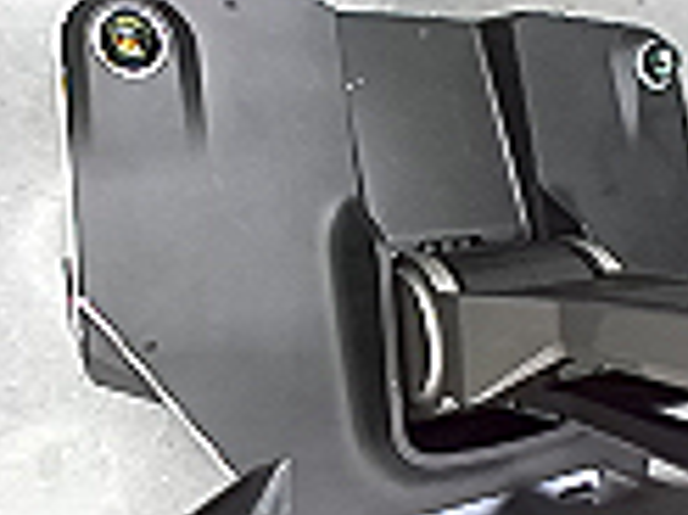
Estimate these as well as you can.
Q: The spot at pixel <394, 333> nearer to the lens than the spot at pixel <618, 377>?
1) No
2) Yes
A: 1
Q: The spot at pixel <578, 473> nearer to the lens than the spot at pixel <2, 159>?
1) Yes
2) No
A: 1
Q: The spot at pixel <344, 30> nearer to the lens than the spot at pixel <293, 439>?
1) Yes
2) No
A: 2
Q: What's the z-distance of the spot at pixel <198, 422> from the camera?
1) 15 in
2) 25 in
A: 1
